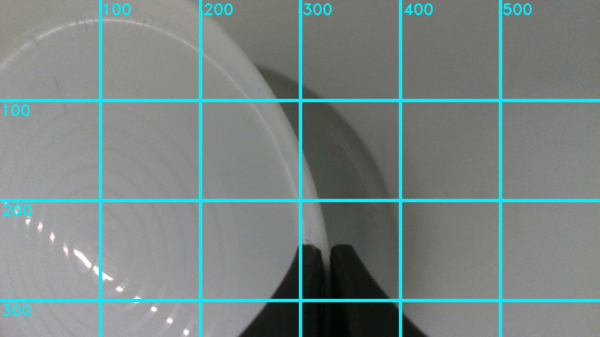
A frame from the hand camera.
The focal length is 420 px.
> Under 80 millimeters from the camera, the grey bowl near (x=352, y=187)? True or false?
false
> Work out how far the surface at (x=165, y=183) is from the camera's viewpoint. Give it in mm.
roughly 138 millimeters
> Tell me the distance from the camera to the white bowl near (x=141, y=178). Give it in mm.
roughly 139 millimeters
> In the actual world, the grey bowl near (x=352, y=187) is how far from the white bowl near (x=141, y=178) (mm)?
roughly 96 millimeters
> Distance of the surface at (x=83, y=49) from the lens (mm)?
roughly 142 millimeters
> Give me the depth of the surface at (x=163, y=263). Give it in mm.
roughly 140 millimeters
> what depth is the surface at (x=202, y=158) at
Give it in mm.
roughly 134 millimeters
